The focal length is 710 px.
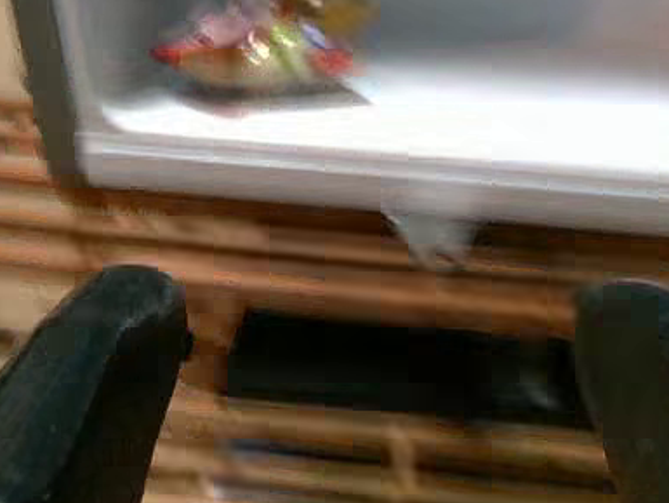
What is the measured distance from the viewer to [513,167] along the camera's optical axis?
1.091ft

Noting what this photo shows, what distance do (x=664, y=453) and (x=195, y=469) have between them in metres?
0.417

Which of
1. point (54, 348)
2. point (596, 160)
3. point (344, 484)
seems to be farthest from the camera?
point (344, 484)

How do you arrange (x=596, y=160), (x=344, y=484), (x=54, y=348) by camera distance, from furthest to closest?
(x=344, y=484) → (x=596, y=160) → (x=54, y=348)

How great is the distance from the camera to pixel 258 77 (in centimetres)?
37.5

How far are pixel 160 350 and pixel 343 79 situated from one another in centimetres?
32.1

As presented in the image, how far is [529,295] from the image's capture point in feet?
1.048

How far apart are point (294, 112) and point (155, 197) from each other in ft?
0.289

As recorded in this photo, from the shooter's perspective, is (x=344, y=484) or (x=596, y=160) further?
(x=344, y=484)

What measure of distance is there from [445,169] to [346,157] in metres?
0.048

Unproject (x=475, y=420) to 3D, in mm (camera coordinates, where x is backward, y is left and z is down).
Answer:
(-456, -91, 108)

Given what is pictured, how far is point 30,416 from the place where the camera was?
2.45 inches

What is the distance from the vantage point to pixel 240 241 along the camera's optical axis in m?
0.343

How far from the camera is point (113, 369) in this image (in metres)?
0.071

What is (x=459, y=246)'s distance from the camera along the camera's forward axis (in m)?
0.337

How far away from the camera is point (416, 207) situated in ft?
1.127

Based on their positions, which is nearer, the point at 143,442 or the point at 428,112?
the point at 143,442

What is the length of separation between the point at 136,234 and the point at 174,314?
26.5 centimetres

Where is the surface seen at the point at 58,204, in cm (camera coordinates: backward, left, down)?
(-36.3, 14.4, -2.5)

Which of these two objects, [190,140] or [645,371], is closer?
[645,371]

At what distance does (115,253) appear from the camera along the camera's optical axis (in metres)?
0.335

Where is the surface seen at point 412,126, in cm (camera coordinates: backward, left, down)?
(-35.7, -4.0, -6.4)

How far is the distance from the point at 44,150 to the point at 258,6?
0.138m
